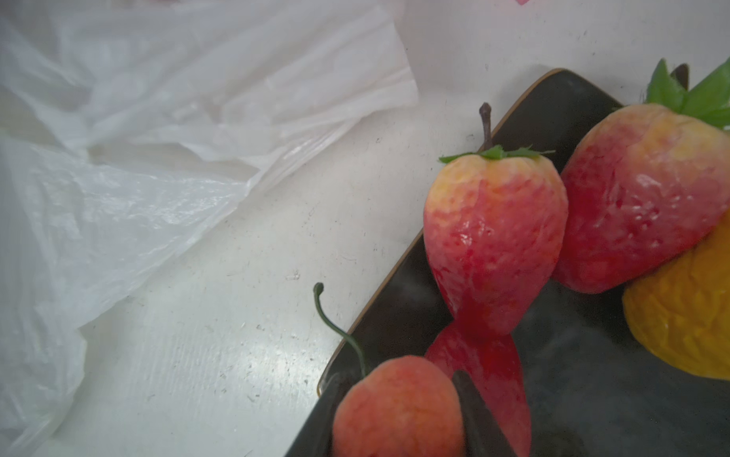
distance camera the spot at (687, 290)
Report lengths in cm. Reply in plain English. The spot at (687, 290) appears at a camera distance of 9.4cm.
Estimate the distance that separates the spot at (628, 67) and the dark tray @ (601, 393). Report lengths in cm. Reply in plain English. Straight-line distance, the spot at (628, 67) to the dark tray @ (601, 393): 17.1cm.
what is distance of the dark tray @ (601, 393) to the camera
Report lengths in cm. Reply in plain English. The dark tray @ (601, 393) sits 12.9cm from the camera.
If I'm looking through this camera, how far away is the spot at (320, 331)? Report lengths in cm. Reply in plain English. The depth at the spot at (320, 331) is 15.7cm.
